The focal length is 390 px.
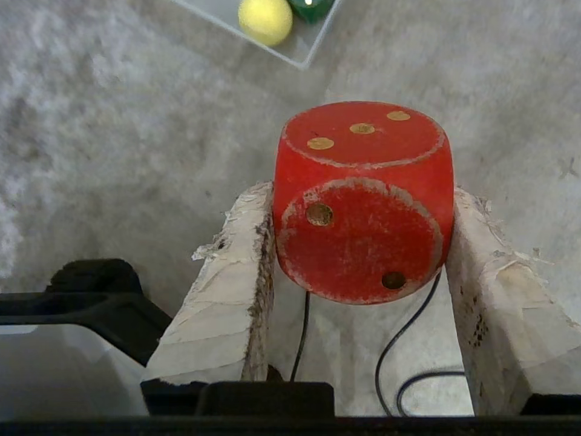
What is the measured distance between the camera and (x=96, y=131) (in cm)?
56.6

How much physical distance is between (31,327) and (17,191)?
1.140 feet

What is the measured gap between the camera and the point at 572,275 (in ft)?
1.664

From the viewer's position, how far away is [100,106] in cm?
56.1

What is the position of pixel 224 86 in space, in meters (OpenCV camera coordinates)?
(-0.088, -0.177, 0.534)

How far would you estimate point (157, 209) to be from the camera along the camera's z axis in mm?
570

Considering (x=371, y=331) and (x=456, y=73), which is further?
(x=371, y=331)

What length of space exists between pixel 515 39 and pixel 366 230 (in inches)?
20.38

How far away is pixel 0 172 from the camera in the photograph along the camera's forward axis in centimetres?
59.3

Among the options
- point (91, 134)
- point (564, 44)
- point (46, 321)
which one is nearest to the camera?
point (46, 321)

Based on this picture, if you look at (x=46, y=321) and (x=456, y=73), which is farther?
(x=456, y=73)

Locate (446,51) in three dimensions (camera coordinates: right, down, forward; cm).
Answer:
(20.4, -21.8, 48.9)

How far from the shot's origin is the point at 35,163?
584 mm

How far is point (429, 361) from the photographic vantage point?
546 mm

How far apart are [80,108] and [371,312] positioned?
0.497 meters

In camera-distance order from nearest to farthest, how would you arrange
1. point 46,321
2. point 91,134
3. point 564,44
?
point 46,321 → point 564,44 → point 91,134

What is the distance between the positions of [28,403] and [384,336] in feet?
1.339

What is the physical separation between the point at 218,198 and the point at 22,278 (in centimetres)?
32.5

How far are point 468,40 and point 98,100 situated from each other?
1.658 feet

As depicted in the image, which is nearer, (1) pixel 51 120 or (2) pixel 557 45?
(2) pixel 557 45

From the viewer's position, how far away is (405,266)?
10.9cm

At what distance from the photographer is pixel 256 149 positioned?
0.540 meters

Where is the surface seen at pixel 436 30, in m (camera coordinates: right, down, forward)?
(0.189, -0.244, 0.488)
